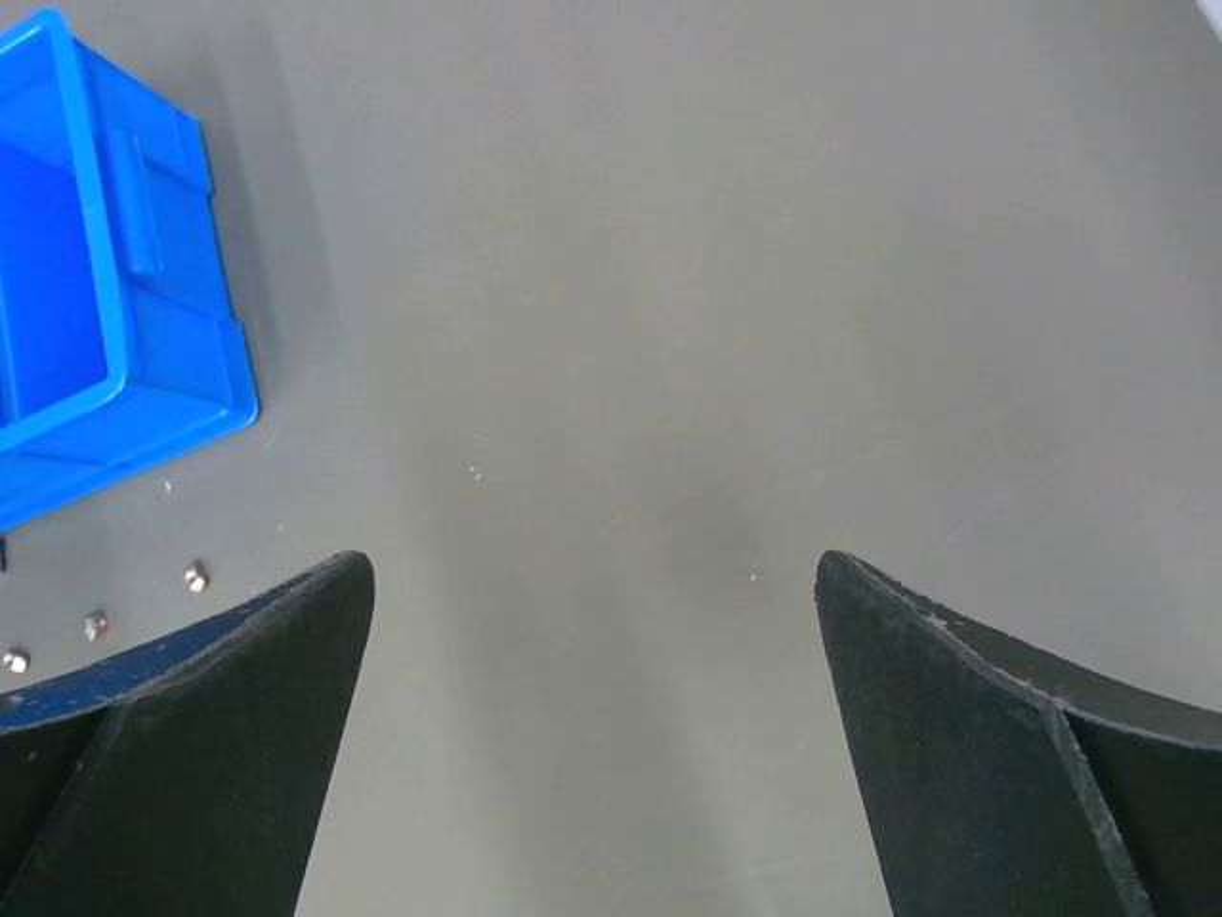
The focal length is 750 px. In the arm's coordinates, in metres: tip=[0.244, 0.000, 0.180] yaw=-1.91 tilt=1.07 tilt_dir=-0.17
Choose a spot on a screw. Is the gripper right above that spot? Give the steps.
Screw: at (197, 577)
Spot straight below the gripper: (719, 579)
Gap right in the picture ≈ -0.270 m
Gap up in the picture ≈ 0.001 m
Picture right, in the arm's axes = (cos(yaw), sin(yaw)) = (cos(-1.91), sin(-1.91)) = (-0.333, -0.943)
Picture up, in the arm's axes = (-sin(yaw), cos(yaw)) = (0.943, -0.333)
Move = gap right × picture right + gap up × picture up = -0.270 × (-0.333, -0.943) + 0.001 × (0.943, -0.333) = (0.091, 0.254) m
New position = tip + move = (0.244, 0.000) + (0.091, 0.254) = (0.335, 0.254) m
Distance to move = √(0.091² + 0.254²) = 0.270 m
Lined up (within 0.02 m)? 0.270 ≥ 0.02, so no
